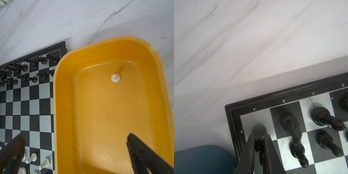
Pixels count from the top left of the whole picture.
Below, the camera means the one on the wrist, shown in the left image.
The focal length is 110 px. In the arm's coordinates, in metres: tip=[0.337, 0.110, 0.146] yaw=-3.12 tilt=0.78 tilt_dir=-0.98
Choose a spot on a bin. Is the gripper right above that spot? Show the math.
Bin: at (158, 71)
Spot straight below the gripper: (105, 117)
Error right in the picture: about 0.078 m
Error up in the picture: about 0.062 m
Picture right, in the arm's axes = (cos(yaw), sin(yaw)) = (cos(-3.12), sin(-3.12)) = (-1.000, -0.022)
Picture up, in the arm's axes = (-sin(yaw), cos(yaw)) = (0.022, -1.000)
Move = error right * picture right + error up * picture up = 0.078 * (-1.000, -0.022) + 0.062 * (0.022, -1.000) = (-0.077, -0.064) m
Target = tip + move = (0.337, 0.110) + (-0.077, -0.064) = (0.260, 0.046) m
Length of the move = sqrt((-0.077)^2 + (-0.064)^2) = 0.100 m
Lined up (within 0.02 m)? 0.100 >= 0.02, so no
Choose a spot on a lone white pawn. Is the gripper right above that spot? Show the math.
Lone white pawn: at (116, 77)
Spot straight below the gripper: (105, 117)
Error right in the picture: about 0.026 m
Error up in the picture: about 0.067 m
Picture right, in the arm's axes = (cos(yaw), sin(yaw)) = (cos(-3.12), sin(-3.12)) = (-1.000, -0.022)
Picture up, in the arm's axes = (-sin(yaw), cos(yaw)) = (0.022, -1.000)
Move = error right * picture right + error up * picture up = 0.026 * (-1.000, -0.022) + 0.067 * (0.022, -1.000) = (-0.025, -0.068) m
Target = tip + move = (0.337, 0.110) + (-0.025, -0.068) = (0.312, 0.042) m
Length of the move = sqrt((-0.025)^2 + (-0.068)^2) = 0.072 m
Lined up (within 0.02 m)? 0.072 >= 0.02, so no
